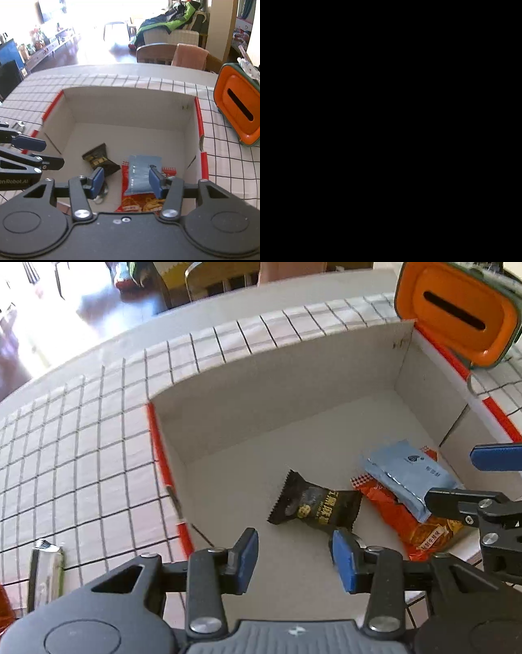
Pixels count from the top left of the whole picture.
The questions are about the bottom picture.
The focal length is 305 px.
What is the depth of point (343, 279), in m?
0.506
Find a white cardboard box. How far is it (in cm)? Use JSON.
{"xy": [279, 382], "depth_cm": 27.4}
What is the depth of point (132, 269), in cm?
131.5
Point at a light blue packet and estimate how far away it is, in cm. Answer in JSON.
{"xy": [408, 476], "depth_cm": 25.1}
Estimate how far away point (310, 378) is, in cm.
28.6
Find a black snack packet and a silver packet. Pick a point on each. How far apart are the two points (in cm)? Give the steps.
Black snack packet: pixel (315, 507), depth: about 24.9 cm
Silver packet: pixel (47, 574), depth: about 22.0 cm
Offset across the image: about 28.5 cm
Depth offset = 24.9 - 22.0 = 2.9 cm
Straight-line distance = sqrt(offset across the image^2 + depth offset^2) = sqrt(28.5^2 + 2.9^2) = 28.6 cm
